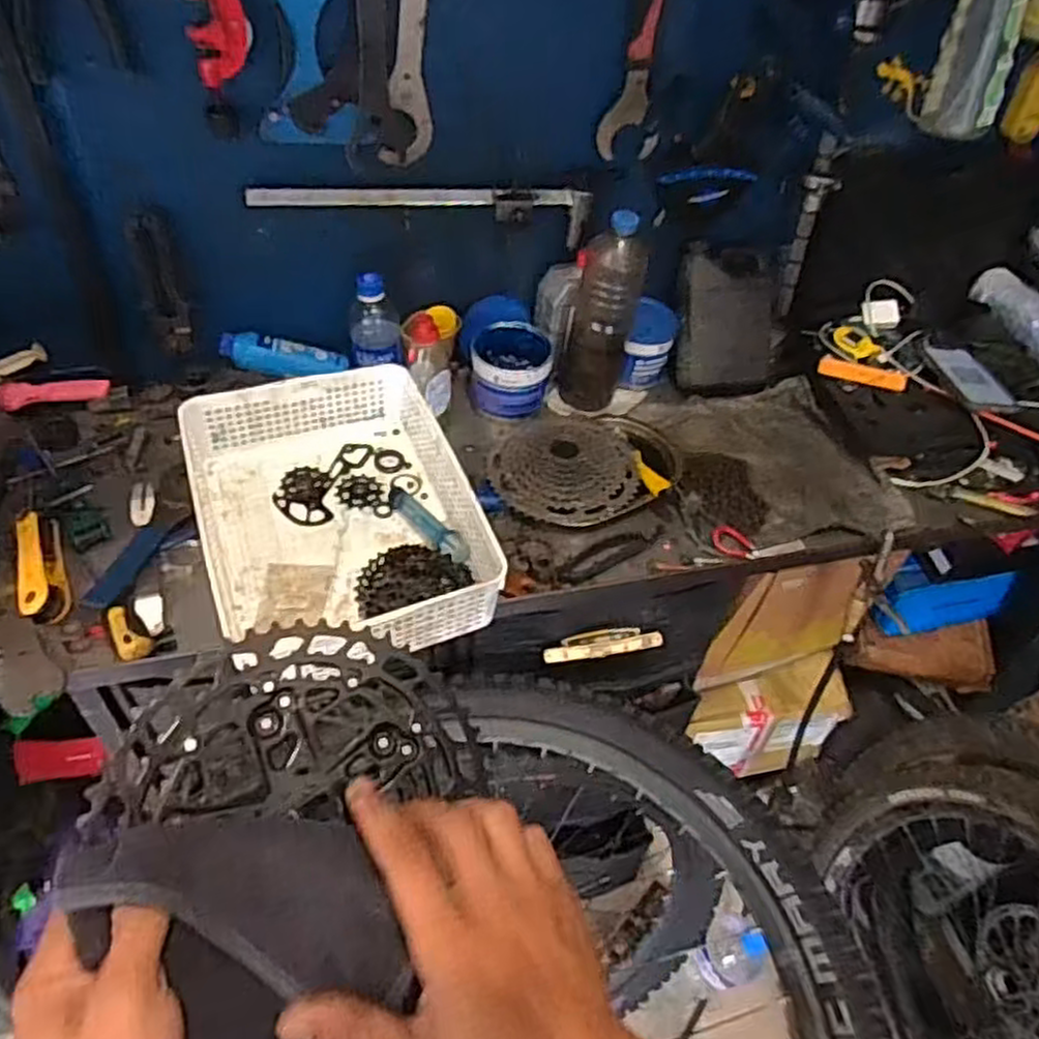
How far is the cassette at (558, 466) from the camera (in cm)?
92.3
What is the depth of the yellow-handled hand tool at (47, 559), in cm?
76.5
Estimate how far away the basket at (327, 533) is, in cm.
78.7
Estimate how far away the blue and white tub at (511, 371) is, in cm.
100.2
